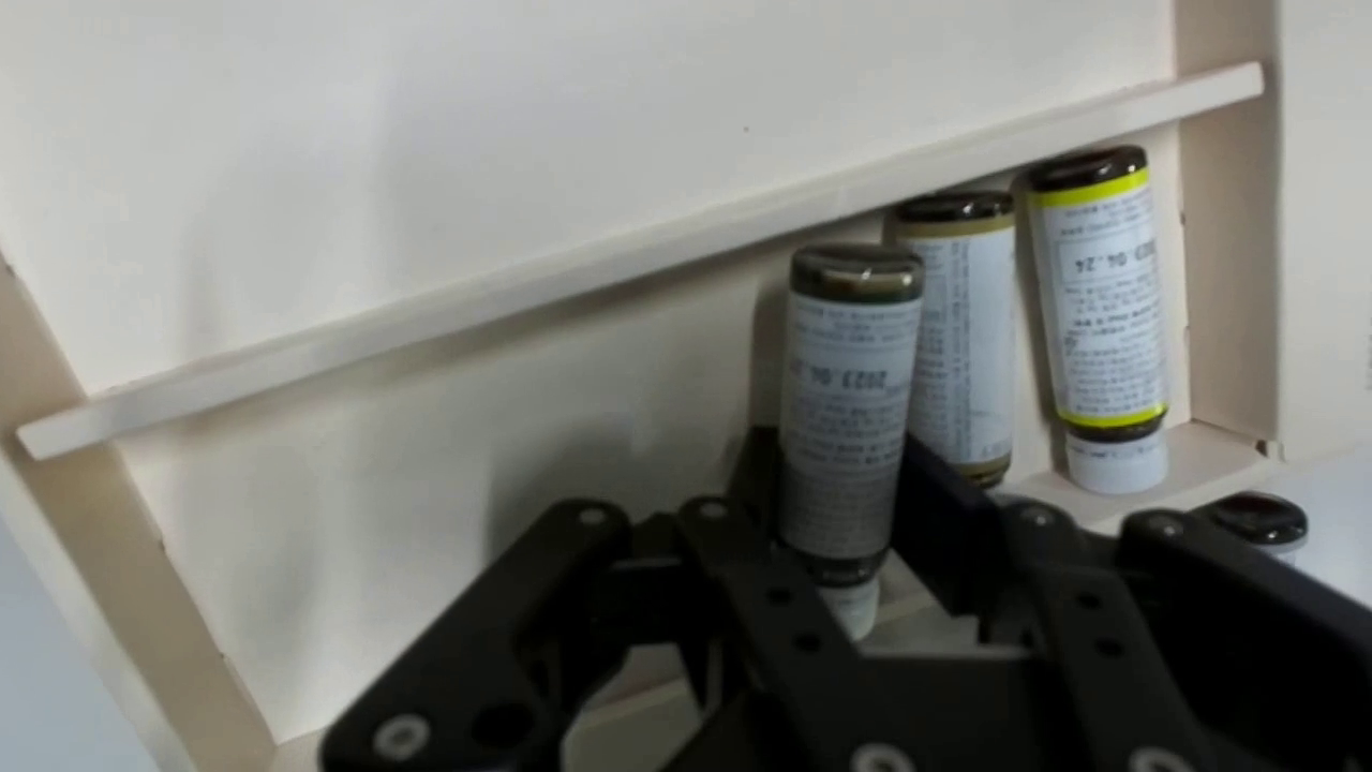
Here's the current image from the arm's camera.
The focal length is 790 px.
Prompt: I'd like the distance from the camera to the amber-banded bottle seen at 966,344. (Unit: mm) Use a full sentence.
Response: The amber-banded bottle seen at 966,344 lies at roughly 164 mm from the camera.

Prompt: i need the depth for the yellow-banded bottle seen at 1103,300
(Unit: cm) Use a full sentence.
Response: The camera sees the yellow-banded bottle seen at 1103,300 at a depth of 16.9 cm.

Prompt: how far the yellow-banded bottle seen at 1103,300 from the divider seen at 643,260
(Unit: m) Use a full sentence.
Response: A straight line from the yellow-banded bottle seen at 1103,300 to the divider seen at 643,260 would be 0.101 m long.

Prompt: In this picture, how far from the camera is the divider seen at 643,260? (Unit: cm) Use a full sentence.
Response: The divider seen at 643,260 appears at a camera distance of 14.4 cm.

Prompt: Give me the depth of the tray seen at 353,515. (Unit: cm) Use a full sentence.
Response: The tray seen at 353,515 appears at a camera distance of 16.9 cm.

